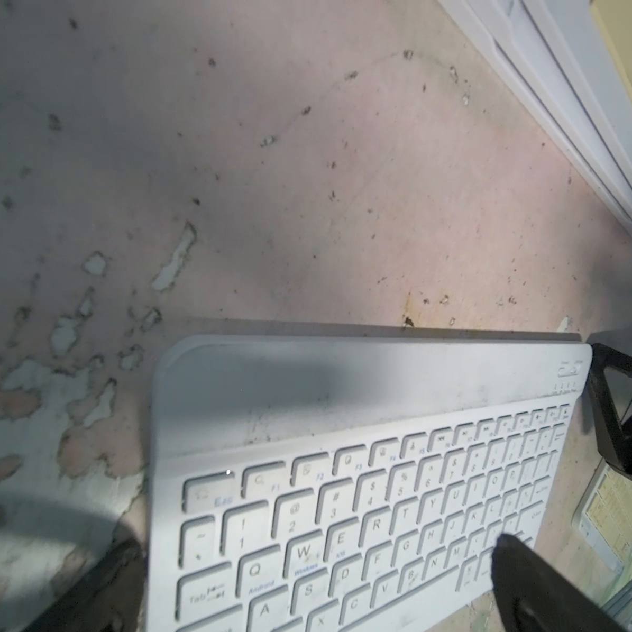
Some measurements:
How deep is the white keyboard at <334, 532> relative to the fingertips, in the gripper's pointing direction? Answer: Something like 0.020 metres.
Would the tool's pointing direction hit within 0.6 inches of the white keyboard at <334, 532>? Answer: No.
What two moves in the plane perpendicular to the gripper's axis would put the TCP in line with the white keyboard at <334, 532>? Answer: The gripper should go 0.006 metres right and 0.025 metres down.
